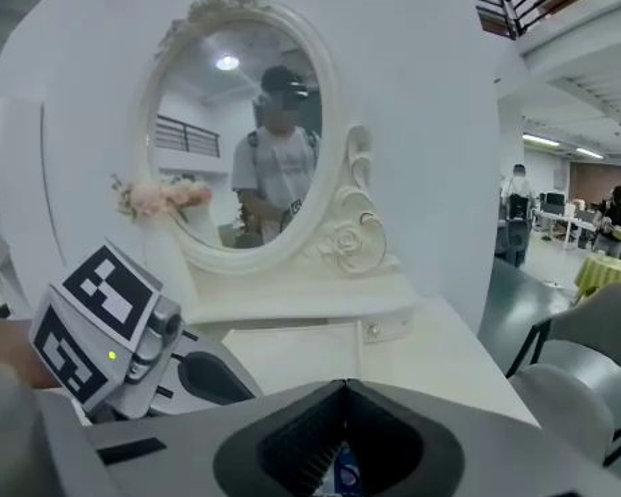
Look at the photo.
(1) Of the spot at pixel (365, 146) and the spot at pixel (470, 302), which sits deeper in the scene?
Solution: The spot at pixel (470, 302)
(2) Check which of the spot at pixel (278, 400) and the spot at pixel (282, 253) is farther from the camera.
Solution: The spot at pixel (282, 253)
(3) Find the depth of the spot at pixel (178, 266). (in inches)
Solution: Around 17.5in
(4) Estimate the distance from the camera to the spot at pixel (418, 368). (in inches)
Solution: Around 10.7in
(5) For this image, determine the depth of the spot at pixel (169, 326). (in inches)
Solution: Around 5.3in
